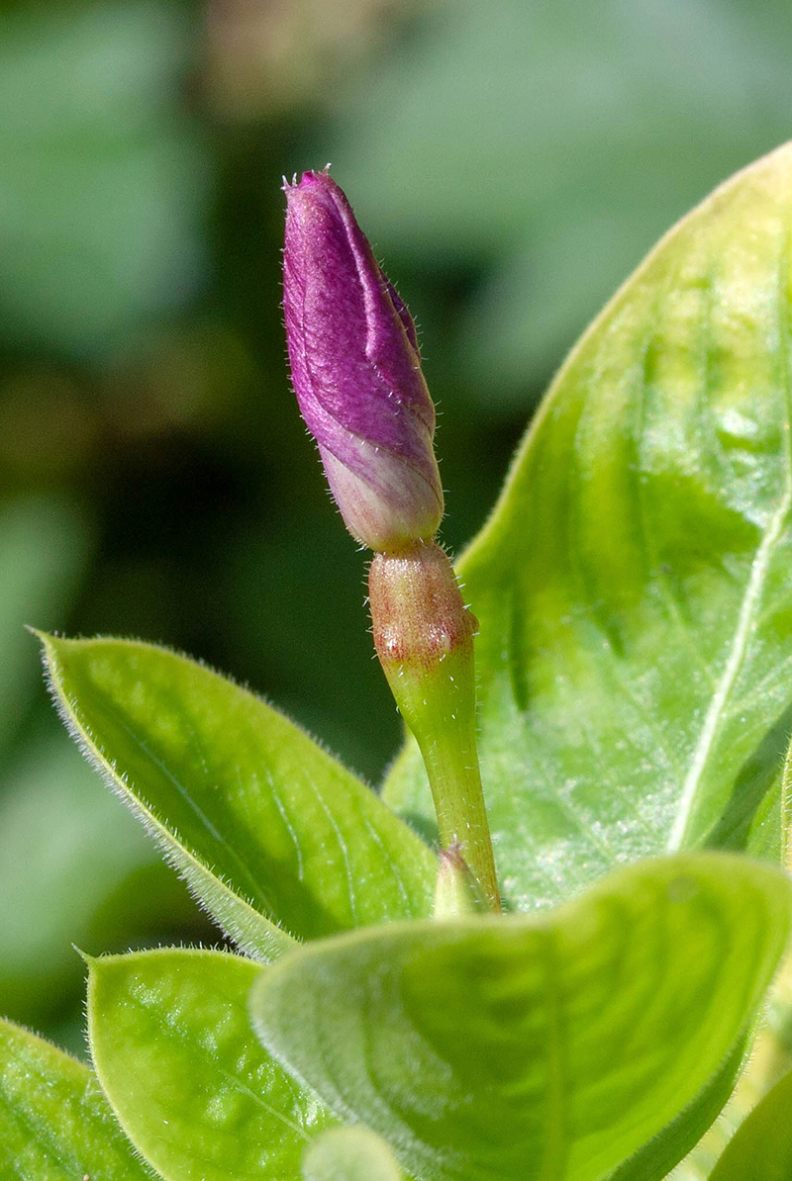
<question>What's the camera's distance to the purple flower bud at pixel 358,371? (in inches) Round it. Leave out the unit.</question>
<answer>4</answer>
<question>In this image, which is closer: pixel 390,642 or pixel 642,648?</question>
<answer>pixel 390,642</answer>
<question>From where this photo was taken, how far away is pixel 605,829? (in inches) Round it. Leave out the unit.</question>
<answer>5</answer>
<question>How far from the camera would you say pixel 274,1001 is? (in inches) Round it. Leave out the unit.</question>
<answer>3</answer>
<question>Give me the direct distance from the purple flower bud at pixel 358,371 to pixel 274,1001. (in inches) Round it. Leave out the unit.</question>
<answer>1</answer>
<question>What is the true 3D distance from pixel 605,829 to pixel 390,642? (in inches) Round it. Leave out the unit.</question>
<answer>1</answer>
